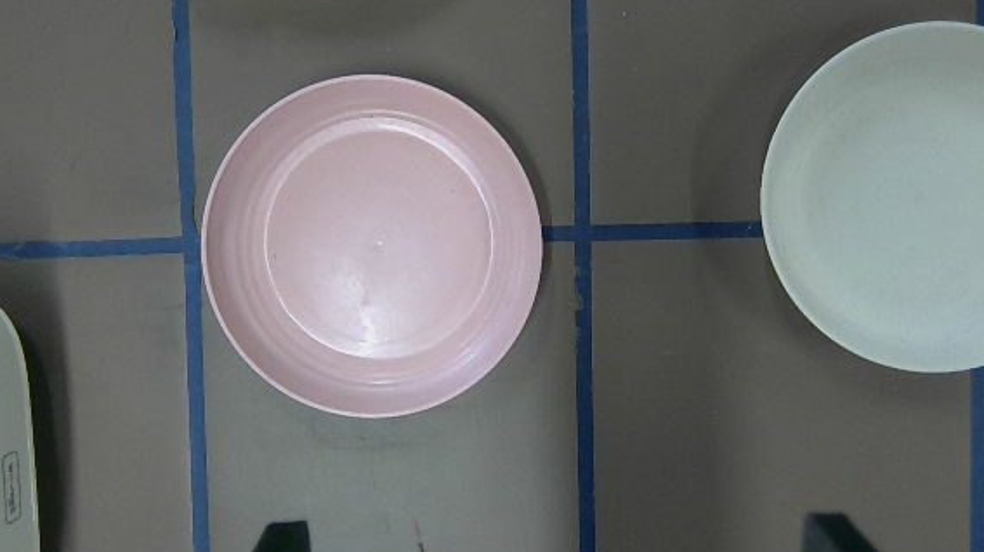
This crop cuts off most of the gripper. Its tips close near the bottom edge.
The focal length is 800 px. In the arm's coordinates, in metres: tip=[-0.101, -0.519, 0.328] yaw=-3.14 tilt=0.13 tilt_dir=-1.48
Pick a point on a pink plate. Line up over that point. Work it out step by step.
Pink plate: at (372, 243)
Going straight down, the gripper lands at: (521, 348)
Offset right in the image ≈ -0.091 m
Offset up in the image ≈ 0.067 m
Image right, in the arm's axes = (cos(yaw), sin(yaw)) = (cos(-3.14), sin(-3.14)) = (-1.000, -0.002)
Image up, in the arm's axes = (-sin(yaw), cos(yaw)) = (0.002, -1.000)
Move = offset right × image right + offset up × image up = -0.091 × (-1.000, -0.002) + 0.067 × (0.002, -1.000) = (0.091, -0.067) m
Goal = tip + move = (-0.101, -0.519) + (0.091, -0.067) = (-0.010, -0.586) m
Length of the move = √(0.091² + (-0.067)²) = 0.113 m
Lined up before moving (within 0.02 m)? 0.113 ≥ 0.02, so no
